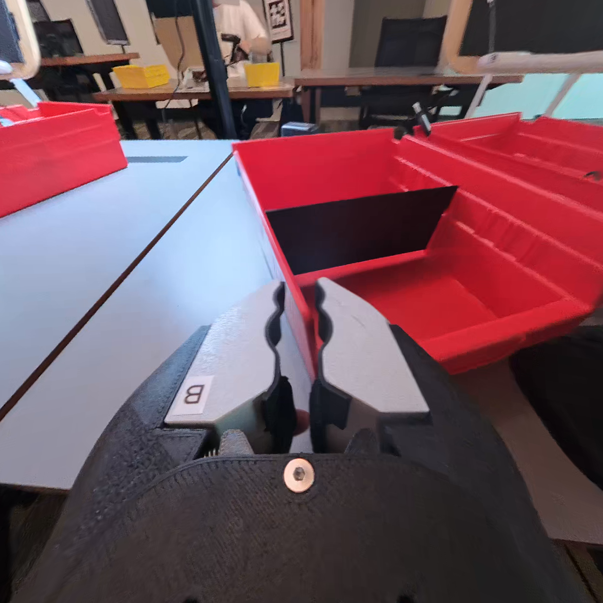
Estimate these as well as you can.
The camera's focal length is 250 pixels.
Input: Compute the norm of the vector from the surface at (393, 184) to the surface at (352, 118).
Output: Around 442.1 centimeters, point to point.
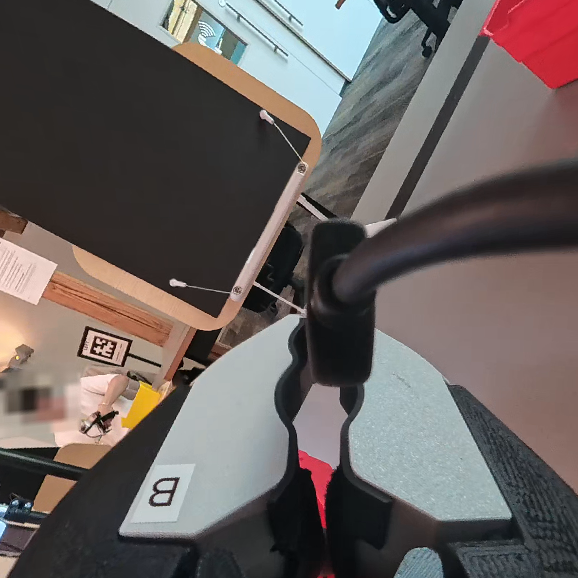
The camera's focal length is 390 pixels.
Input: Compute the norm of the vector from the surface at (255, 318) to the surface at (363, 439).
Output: Around 376.4 centimeters, point to point.
